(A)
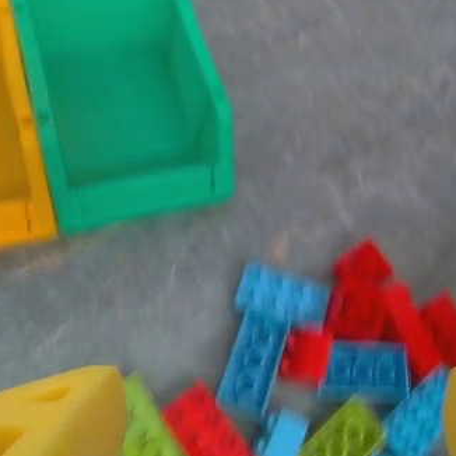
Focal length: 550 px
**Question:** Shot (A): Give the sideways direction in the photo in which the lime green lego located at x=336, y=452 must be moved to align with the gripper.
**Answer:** Left.

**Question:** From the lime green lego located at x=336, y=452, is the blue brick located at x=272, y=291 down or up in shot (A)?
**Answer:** Up.

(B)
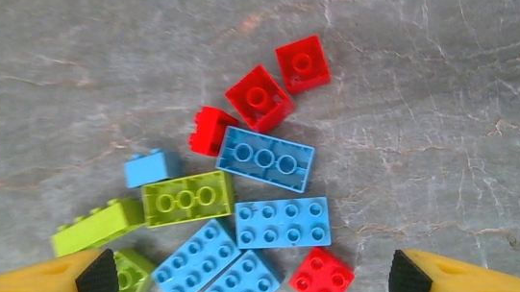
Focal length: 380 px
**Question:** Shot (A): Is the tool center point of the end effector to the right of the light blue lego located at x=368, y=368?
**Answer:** Nope.

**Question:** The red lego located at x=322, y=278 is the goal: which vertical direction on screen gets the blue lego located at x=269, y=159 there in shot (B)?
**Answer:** Down.

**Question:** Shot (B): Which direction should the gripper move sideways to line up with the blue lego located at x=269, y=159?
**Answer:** Right.

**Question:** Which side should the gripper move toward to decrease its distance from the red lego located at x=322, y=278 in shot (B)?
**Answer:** Right.

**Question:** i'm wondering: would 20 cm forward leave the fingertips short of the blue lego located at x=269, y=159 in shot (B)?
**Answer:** Nope.

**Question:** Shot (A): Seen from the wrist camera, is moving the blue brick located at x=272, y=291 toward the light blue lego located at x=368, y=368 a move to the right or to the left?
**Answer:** Right.

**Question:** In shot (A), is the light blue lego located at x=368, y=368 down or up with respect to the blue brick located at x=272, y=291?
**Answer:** Down.

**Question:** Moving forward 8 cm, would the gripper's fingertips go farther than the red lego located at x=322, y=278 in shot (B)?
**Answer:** Nope.

